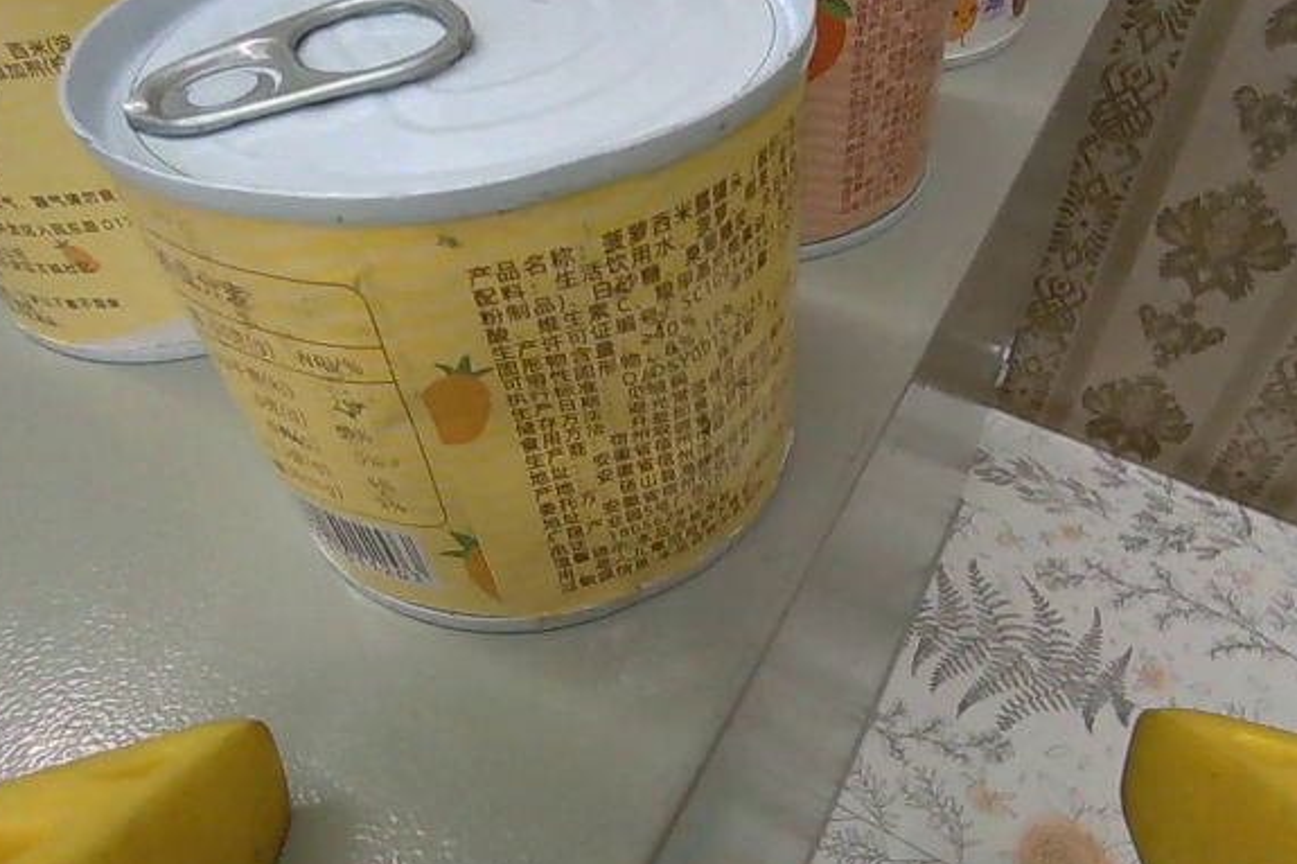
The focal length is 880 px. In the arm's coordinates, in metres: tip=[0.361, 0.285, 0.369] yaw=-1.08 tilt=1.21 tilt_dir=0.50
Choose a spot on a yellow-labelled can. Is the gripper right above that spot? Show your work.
Yellow-labelled can: pixel (452, 247)
Spot straight below the gripper: (706, 780)
Gap right in the image: about -0.019 m
Gap up in the image: about 0.020 m
Image right, in the arm's axes = (cos(yaw), sin(yaw)) = (cos(-1.08), sin(-1.08)) = (0.471, -0.882)
Image up, in the arm's axes = (-sin(yaw), cos(yaw)) = (0.882, 0.471)
Move = gap right * image right + gap up * image up = -0.019 * (0.471, -0.882) + 0.020 * (0.882, 0.471) = (0.009, 0.026) m
Goal = tip + move = (0.361, 0.285) + (0.009, 0.026) = (0.370, 0.311) m
Length of the move = sqrt(0.009^2 + 0.026^2) = 0.028 m
Lined up (within 0.02 m)? 0.028 >= 0.02, so no
